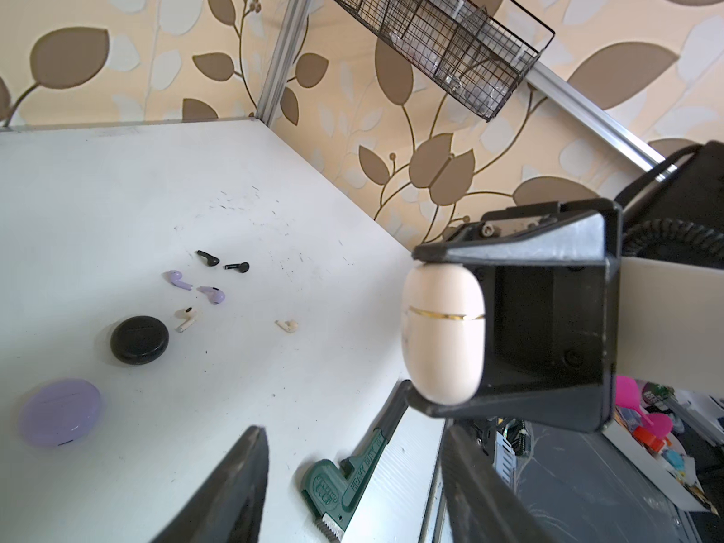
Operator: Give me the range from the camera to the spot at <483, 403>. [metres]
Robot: roughly 0.108 metres
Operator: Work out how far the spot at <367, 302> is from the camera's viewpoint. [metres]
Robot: roughly 0.545 metres
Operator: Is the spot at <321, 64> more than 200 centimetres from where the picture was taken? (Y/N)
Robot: N
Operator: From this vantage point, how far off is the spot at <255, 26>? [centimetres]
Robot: roughly 64.3 centimetres
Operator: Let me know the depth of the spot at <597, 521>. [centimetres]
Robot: roughly 49.4 centimetres
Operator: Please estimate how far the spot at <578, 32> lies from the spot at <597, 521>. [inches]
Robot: roughly 30.2 inches
